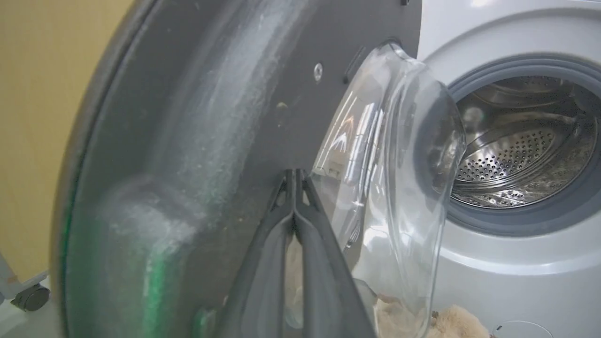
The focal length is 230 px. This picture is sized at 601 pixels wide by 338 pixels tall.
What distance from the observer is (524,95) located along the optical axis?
1.960ft

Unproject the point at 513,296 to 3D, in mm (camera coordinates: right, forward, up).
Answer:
(465, 459, -286)

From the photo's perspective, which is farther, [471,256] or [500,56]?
[471,256]

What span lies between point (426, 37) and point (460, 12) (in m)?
0.060

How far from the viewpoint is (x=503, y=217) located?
0.450 metres

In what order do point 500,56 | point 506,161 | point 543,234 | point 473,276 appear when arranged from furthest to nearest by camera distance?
point 506,161
point 473,276
point 543,234
point 500,56

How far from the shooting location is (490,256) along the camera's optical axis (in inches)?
18.49

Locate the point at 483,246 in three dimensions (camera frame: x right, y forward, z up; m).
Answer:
(0.398, 0.470, -0.177)

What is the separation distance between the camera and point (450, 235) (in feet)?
1.625

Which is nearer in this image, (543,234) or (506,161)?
(543,234)

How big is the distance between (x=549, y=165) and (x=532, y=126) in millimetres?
122

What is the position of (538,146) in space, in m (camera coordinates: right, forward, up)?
(0.713, 0.635, 0.051)

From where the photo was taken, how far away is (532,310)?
0.450m

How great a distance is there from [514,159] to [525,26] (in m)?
0.525

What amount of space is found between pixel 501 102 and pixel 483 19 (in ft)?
1.445

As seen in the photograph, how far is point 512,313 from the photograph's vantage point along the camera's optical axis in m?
0.472

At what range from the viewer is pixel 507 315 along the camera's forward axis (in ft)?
1.574

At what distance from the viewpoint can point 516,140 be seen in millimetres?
666

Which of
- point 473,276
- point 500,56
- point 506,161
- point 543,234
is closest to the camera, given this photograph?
point 500,56

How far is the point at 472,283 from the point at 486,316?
4.06 inches

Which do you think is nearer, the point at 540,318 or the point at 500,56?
the point at 500,56

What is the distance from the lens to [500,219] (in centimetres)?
44.8

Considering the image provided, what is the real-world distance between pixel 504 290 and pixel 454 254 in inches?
4.84
